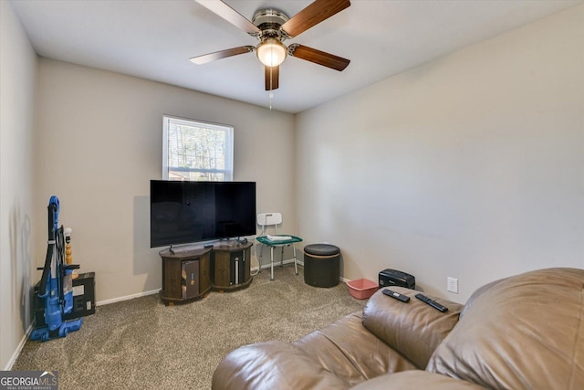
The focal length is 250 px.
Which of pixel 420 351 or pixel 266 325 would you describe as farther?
pixel 266 325

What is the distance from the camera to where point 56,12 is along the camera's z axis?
1.86 metres

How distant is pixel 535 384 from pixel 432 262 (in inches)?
90.7

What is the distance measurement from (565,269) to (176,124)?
3604 millimetres

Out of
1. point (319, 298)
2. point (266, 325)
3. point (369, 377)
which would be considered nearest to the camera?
point (369, 377)

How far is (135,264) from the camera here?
295 centimetres

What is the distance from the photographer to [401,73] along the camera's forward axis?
2777 millimetres

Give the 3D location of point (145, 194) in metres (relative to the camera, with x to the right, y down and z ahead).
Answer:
(-1.78, -0.01, 3.00)

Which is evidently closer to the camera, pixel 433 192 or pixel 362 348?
pixel 362 348

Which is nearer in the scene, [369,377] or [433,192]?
[369,377]

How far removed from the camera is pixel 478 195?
2.21 m

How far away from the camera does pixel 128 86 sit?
2865 mm

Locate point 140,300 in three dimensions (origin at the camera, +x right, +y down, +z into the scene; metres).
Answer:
(-1.76, 1.22, 2.87)

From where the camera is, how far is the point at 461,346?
66cm

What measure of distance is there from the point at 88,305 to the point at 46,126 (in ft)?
6.06

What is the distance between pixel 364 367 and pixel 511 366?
754mm

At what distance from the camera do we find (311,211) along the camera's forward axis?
403cm

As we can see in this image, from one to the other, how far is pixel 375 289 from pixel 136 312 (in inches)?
104

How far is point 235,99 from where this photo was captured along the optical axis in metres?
3.62

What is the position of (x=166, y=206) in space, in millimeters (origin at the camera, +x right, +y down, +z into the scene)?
(-1448, 137, 2859)

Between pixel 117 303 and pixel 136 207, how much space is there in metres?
1.08

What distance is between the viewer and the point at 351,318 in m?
1.51

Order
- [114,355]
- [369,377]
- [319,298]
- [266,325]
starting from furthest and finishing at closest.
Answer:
[319,298]
[266,325]
[114,355]
[369,377]
